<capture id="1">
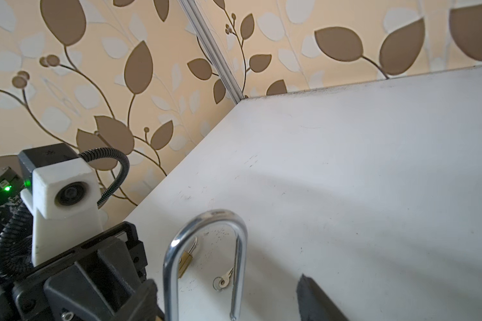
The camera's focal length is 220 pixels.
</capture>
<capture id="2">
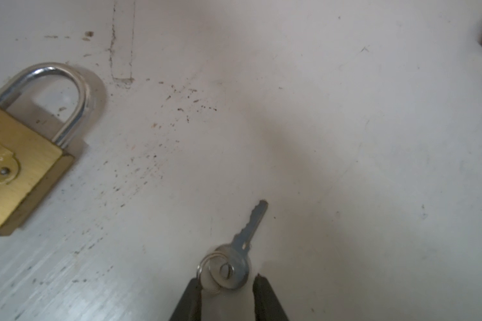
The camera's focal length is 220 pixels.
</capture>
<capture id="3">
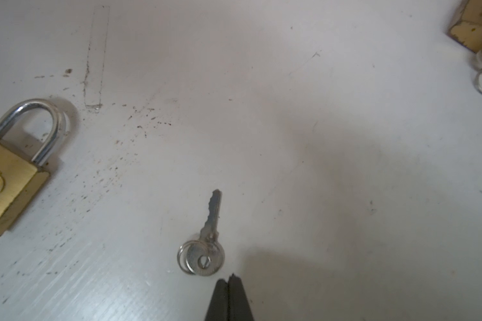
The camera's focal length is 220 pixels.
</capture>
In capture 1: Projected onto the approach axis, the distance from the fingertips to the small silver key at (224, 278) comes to 15.4cm.
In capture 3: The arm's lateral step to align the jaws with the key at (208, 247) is 0.9cm to the left.
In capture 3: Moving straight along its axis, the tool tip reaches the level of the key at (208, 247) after 2.7cm.
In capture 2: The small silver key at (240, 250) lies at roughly 10.6cm from the camera.
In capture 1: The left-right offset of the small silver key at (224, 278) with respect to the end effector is 0.3cm to the left.
